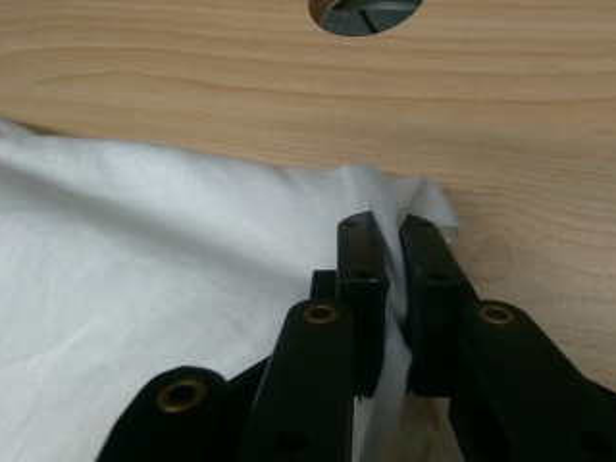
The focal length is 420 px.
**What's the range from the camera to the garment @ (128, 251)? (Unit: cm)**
13.4

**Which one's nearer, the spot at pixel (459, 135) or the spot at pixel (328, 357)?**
spot at pixel (328, 357)

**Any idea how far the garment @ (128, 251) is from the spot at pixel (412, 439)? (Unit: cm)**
9.9

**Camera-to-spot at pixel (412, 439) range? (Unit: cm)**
8.4

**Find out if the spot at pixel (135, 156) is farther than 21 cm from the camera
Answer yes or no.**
No.

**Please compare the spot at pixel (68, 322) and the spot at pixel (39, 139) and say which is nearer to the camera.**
spot at pixel (68, 322)

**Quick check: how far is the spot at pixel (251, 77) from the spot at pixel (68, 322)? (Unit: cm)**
11.2

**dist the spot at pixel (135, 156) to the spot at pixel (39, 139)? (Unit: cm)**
5.4

